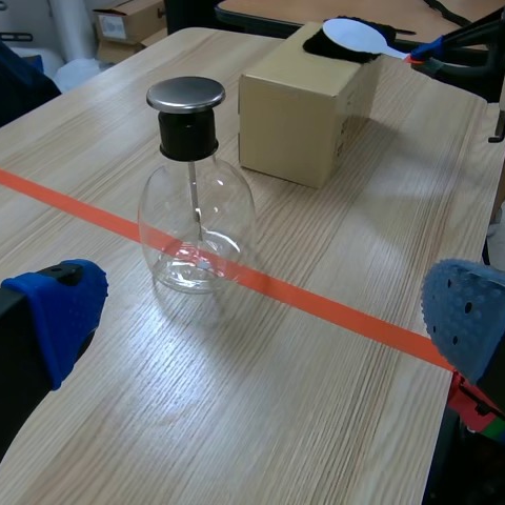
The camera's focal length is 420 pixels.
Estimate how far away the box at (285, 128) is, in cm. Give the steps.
Physical span ≈ 12.8 cm
Edges: (260, 171), (327, 58)
Apparent span = sqrt((327 - 260)^2 + (171 - 58)^2) = 131 px
Distance = focal length * physical span / apparent span = 420 * 12.8 / 131 = 41.0 cm
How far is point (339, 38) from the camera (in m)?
0.414
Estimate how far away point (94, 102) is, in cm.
58.8
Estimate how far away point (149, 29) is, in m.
2.123
